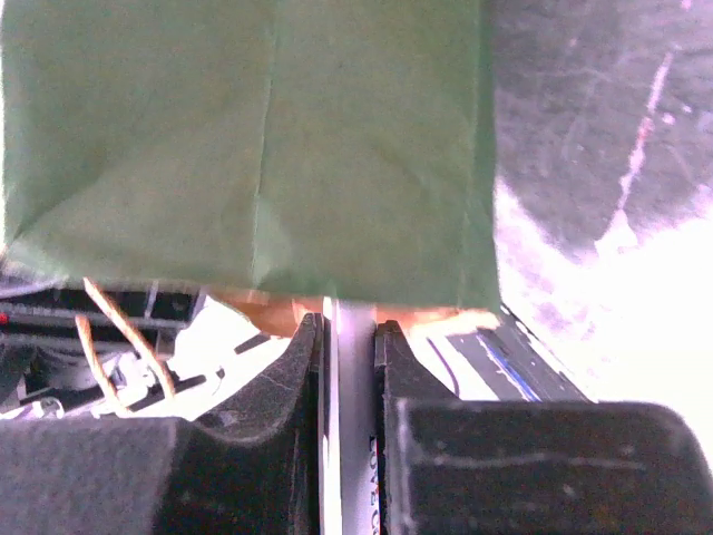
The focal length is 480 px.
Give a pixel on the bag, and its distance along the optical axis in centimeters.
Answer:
(254, 145), 13.1 centimeters

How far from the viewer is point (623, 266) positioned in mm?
247

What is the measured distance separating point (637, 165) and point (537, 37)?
0.08 m

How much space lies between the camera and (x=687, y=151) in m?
0.19

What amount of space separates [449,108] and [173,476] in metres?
0.13

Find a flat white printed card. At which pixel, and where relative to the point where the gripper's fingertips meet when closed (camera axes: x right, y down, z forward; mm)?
(349, 424), offset (-3, 20, -33)

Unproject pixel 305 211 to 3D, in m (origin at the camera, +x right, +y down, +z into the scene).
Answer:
(-0.014, -0.015, 0.132)

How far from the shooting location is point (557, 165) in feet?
0.86

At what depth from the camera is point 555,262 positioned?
298 millimetres

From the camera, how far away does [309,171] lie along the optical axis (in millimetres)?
133

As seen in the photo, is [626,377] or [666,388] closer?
[666,388]

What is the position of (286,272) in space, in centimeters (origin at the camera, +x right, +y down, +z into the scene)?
(-1.8, 0.1, 12.9)

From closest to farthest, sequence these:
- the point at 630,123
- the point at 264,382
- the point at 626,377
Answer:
1. the point at 264,382
2. the point at 630,123
3. the point at 626,377

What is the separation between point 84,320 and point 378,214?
17.0cm

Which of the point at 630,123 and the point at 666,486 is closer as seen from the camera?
the point at 666,486

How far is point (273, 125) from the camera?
13.2 cm

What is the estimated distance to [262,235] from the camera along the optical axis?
0.13 meters

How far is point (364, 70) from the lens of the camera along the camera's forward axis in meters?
0.14

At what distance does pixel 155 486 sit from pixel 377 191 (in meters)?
0.11
